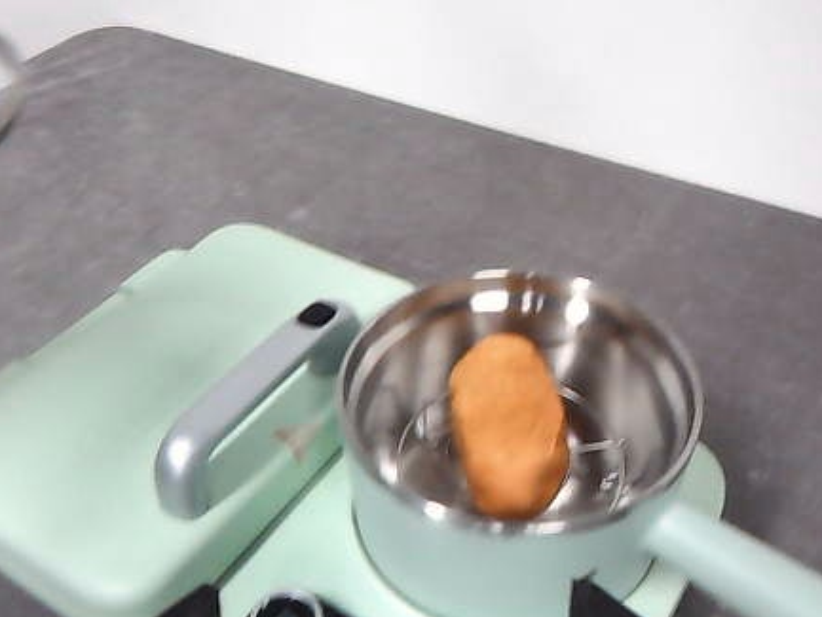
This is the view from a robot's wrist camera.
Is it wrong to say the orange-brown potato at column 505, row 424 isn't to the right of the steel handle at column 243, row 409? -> yes
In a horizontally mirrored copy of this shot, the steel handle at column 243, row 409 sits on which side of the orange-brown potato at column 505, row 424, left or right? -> right
